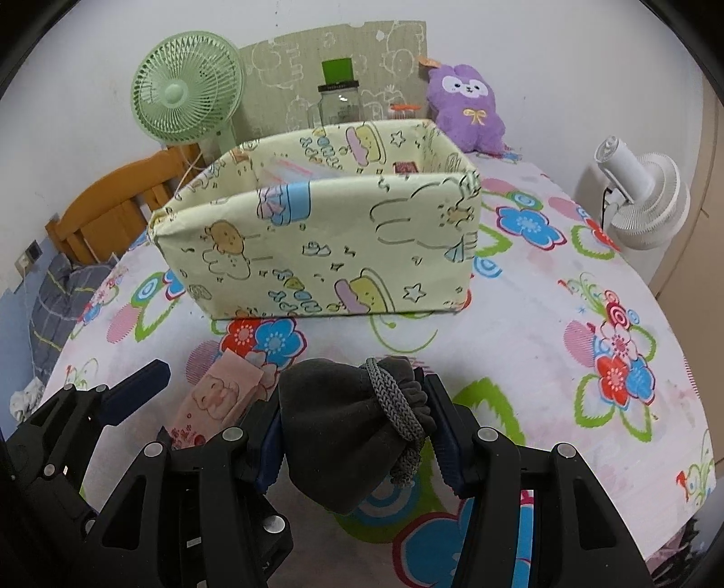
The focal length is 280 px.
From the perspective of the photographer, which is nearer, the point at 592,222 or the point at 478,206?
the point at 478,206

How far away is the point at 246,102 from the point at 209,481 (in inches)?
26.85

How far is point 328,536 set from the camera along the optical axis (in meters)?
0.100

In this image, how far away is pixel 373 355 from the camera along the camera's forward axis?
0.550 ft

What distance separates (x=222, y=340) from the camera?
0.190 m

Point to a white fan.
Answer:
(643, 199)

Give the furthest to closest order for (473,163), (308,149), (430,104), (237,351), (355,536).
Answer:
(430,104)
(473,163)
(308,149)
(237,351)
(355,536)

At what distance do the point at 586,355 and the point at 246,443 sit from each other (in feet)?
0.660

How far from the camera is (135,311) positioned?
231mm

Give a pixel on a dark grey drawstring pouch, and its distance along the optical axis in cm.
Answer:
(344, 425), 8.4 cm

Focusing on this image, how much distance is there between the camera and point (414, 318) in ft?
0.597

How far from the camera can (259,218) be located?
0.126 meters

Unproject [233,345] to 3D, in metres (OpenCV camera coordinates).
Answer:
(-0.091, 0.026, 0.186)

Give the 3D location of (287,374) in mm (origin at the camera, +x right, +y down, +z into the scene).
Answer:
(-26, 23, 96)

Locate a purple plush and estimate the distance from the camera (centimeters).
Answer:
(466, 109), 36.5 centimeters

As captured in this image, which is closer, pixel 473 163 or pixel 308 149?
pixel 308 149

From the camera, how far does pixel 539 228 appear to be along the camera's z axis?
0.239 meters

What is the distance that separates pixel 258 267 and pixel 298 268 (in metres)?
0.024

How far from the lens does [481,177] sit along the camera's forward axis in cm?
32.9

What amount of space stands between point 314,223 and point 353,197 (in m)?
0.025
